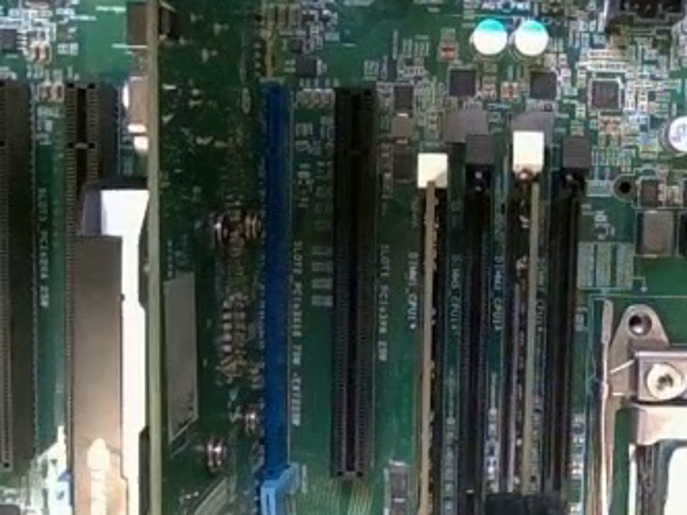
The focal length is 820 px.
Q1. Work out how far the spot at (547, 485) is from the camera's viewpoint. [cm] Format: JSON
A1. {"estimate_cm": 18.9}

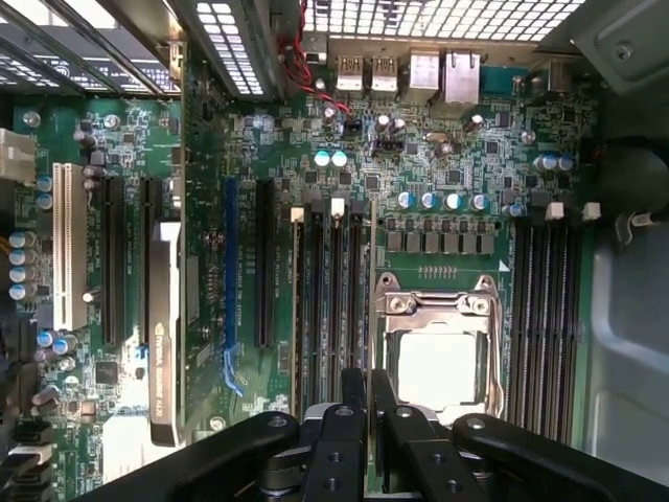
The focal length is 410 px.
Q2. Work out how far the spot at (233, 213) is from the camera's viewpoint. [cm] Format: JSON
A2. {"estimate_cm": 22.4}

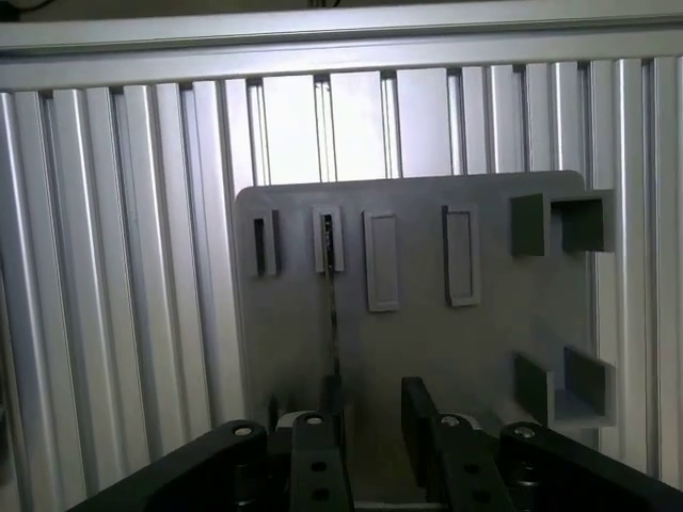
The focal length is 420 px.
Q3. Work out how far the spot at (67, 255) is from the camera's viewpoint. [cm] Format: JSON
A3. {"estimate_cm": 25.0}

